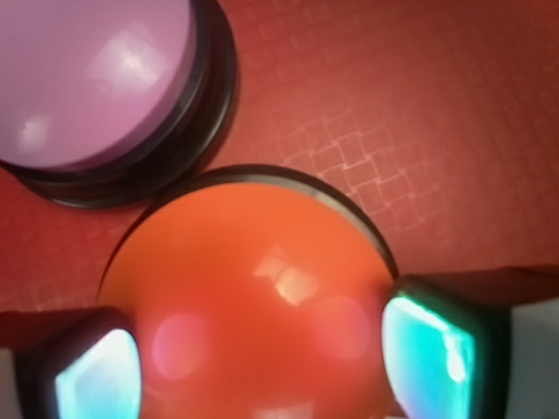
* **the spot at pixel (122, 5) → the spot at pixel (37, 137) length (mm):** 39
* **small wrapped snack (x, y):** not in this picture
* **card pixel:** can't see any card
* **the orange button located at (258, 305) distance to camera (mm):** 68
